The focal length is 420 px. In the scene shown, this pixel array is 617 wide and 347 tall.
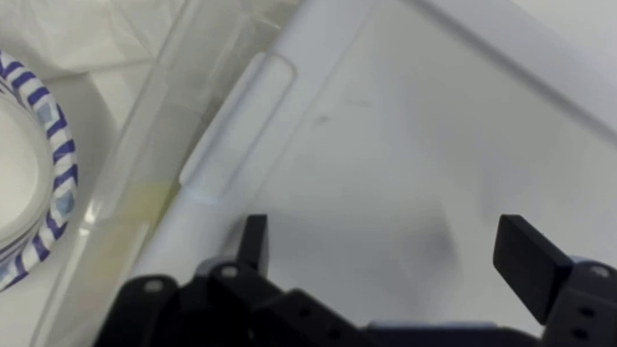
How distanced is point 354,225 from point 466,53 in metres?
0.077

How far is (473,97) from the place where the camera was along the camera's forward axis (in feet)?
0.530

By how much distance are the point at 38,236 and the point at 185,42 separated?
0.137 meters

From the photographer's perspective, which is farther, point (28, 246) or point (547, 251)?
point (28, 246)

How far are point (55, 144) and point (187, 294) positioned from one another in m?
0.169

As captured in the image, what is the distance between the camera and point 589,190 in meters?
0.169

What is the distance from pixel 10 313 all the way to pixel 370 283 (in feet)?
0.794

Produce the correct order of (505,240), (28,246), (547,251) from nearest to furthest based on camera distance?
(547,251) → (505,240) → (28,246)

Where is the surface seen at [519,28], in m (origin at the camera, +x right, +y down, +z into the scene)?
(0.078, -0.053, 0.158)

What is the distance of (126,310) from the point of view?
0.097 metres

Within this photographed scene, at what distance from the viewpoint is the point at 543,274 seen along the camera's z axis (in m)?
0.129

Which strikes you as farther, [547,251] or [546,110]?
[546,110]

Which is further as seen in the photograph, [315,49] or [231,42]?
[231,42]

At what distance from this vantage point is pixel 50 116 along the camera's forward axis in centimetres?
23.3

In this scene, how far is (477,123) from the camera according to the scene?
0.163 metres

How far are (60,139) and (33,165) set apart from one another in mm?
47

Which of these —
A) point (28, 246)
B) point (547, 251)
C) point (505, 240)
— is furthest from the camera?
point (28, 246)

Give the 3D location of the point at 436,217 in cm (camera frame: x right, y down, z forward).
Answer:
(5.0, 1.7, 16.5)

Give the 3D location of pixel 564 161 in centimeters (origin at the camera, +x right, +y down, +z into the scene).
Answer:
(10.0, -0.5, 16.7)

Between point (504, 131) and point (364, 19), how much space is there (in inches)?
2.69

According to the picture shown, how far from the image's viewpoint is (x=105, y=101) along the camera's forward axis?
0.271 m

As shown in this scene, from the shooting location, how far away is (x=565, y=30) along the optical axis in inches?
12.33

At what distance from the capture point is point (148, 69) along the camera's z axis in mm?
275
